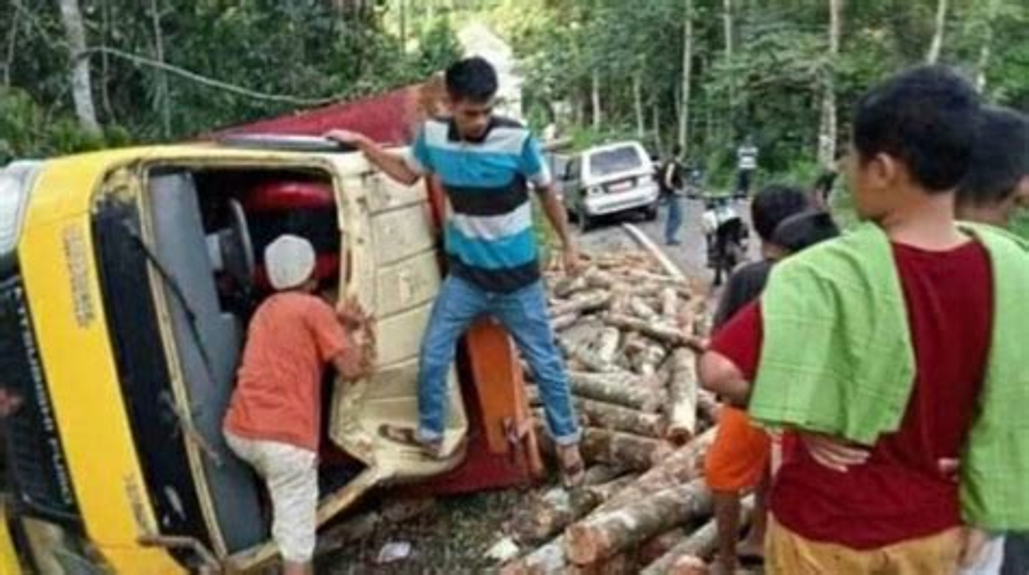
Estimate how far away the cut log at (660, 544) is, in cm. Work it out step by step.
Endpoints: (639, 563), (689, 531)
Real span ≈ 21.4 cm
Apparent span = √((689 − 639)² + (563 − 531)²) = 59 px
Focal length ≈ 1390 px
Depth = focal length × real span / apparent span = 1390 × 21.4 / 59 = 504.2 cm
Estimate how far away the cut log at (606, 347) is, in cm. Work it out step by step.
Endpoints: (613, 326), (603, 362)
Real span ≈ 26.1 cm
Apparent span = √((613 − 603)² + (362 − 326)²) = 37 px
Depth = focal length × real span / apparent span = 1390 × 26.1 / 37 = 980.5 cm
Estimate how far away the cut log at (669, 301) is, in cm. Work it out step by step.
Endpoints: (669, 287), (671, 319)
Real span ≈ 29.2 cm
Apparent span = √((671 − 669)² + (319 − 287)²) = 32 px
Depth = focal length × real span / apparent span = 1390 × 29.2 / 32 = 1268.4 cm
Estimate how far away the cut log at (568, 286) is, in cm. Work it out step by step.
Endpoints: (549, 295), (585, 278)
Real span ≈ 36.7 cm
Apparent span = √((585 − 549)² + (295 − 278)²) = 40 px
Depth = focal length × real span / apparent span = 1390 × 36.7 / 40 = 1275.3 cm
